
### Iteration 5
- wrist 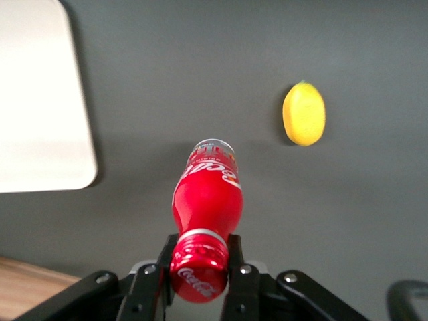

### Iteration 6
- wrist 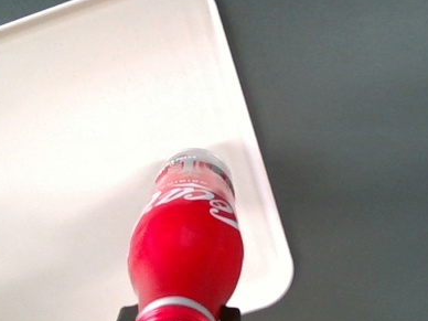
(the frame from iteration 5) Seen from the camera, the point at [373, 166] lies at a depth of 39.6 cm.

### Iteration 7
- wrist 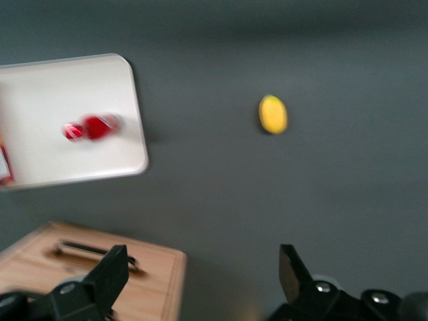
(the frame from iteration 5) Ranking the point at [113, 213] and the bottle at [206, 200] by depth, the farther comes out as the point at [113, 213].
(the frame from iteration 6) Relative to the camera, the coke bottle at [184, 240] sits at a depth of 16.0 cm.
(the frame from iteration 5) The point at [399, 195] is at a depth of 41.1 cm.
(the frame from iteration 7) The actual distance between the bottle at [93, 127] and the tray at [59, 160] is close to 18.2 cm.
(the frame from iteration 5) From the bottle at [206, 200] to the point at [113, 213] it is 30.0 cm.
